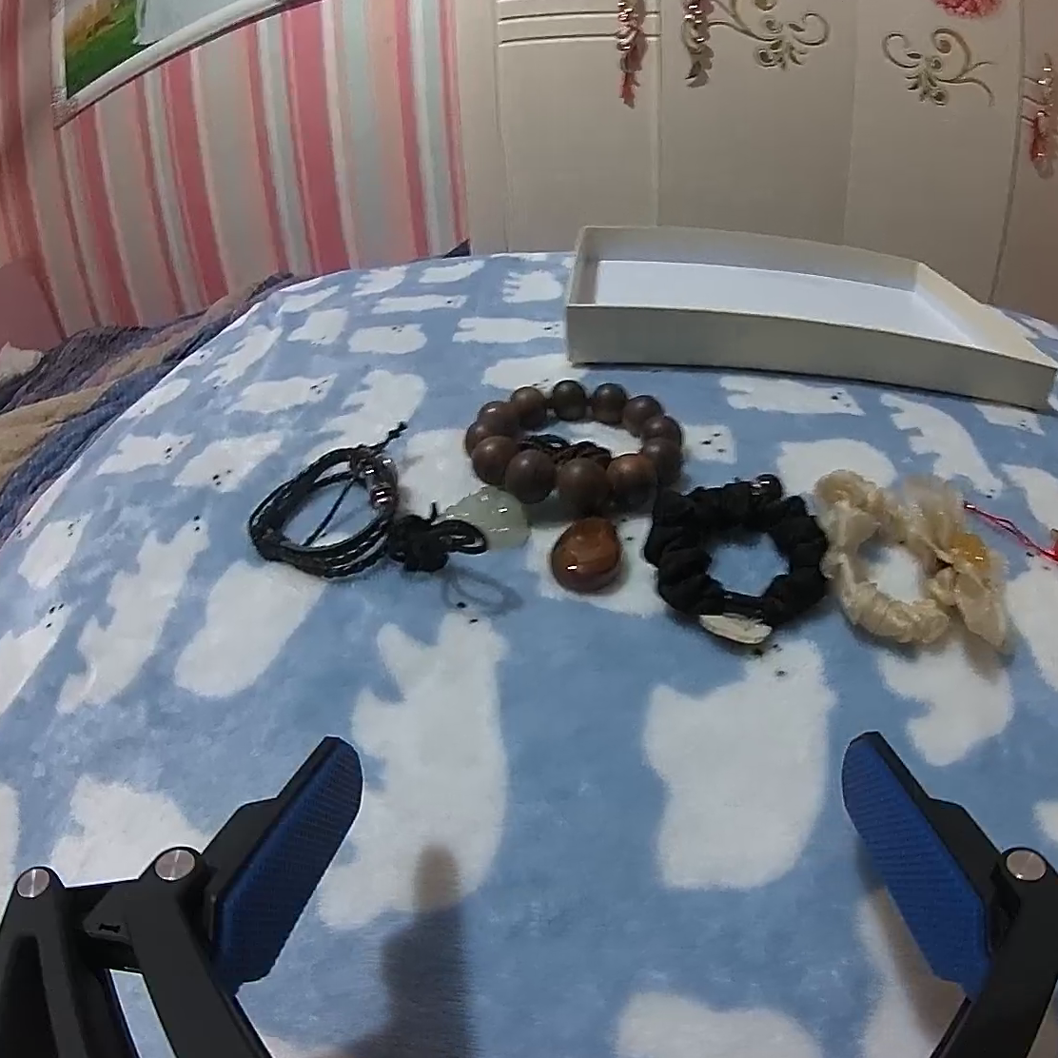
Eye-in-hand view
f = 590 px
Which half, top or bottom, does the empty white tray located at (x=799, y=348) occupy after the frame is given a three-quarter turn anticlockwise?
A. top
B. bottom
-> B. bottom
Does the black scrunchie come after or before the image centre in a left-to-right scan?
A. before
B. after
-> B. after
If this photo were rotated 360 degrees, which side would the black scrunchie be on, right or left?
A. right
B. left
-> A. right
